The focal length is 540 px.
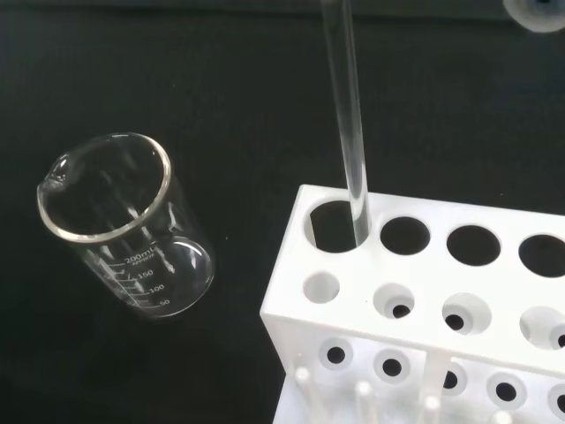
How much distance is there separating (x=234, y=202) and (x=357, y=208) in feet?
0.545

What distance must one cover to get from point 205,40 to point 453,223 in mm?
333

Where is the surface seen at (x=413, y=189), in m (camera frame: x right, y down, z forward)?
(0.087, -0.016, 0.365)

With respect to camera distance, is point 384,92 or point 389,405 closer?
point 389,405

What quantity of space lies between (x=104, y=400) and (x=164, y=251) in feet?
0.326

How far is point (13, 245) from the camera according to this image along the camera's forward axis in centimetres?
38.9

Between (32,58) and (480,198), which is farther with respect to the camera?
(32,58)

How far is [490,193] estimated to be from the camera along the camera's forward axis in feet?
1.161

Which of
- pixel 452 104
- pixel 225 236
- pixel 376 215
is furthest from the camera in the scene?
pixel 452 104

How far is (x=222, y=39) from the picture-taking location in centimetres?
49.0

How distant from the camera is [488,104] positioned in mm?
398

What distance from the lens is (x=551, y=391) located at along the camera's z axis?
0.274 m

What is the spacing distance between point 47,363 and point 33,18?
0.385 metres

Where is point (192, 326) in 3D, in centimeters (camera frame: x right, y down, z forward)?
(-5.6, 7.0, 33.1)

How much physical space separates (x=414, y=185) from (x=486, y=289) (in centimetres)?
15.3

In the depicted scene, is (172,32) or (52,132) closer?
(52,132)

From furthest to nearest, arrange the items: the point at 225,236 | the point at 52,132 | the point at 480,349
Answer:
the point at 52,132 > the point at 225,236 > the point at 480,349

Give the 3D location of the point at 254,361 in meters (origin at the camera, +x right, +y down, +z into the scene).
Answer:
(-0.018, 0.086, 0.313)

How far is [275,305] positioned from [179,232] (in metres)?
0.088

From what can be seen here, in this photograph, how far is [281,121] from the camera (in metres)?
0.421

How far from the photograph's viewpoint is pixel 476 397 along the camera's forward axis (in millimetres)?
280

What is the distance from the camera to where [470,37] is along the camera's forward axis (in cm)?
44.2

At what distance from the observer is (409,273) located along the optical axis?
23.1 centimetres
